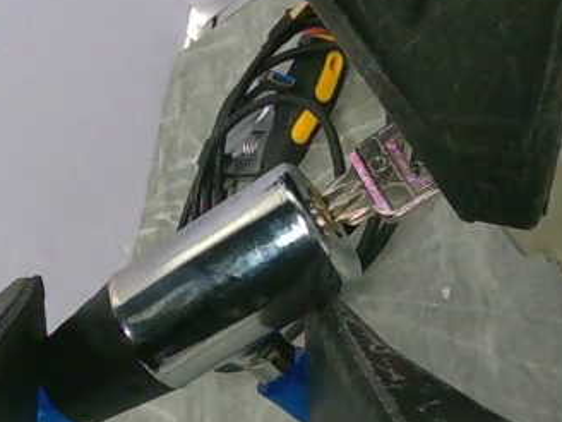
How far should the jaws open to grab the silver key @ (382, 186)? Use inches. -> 0.7 in
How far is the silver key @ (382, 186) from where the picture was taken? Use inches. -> 5.1 in
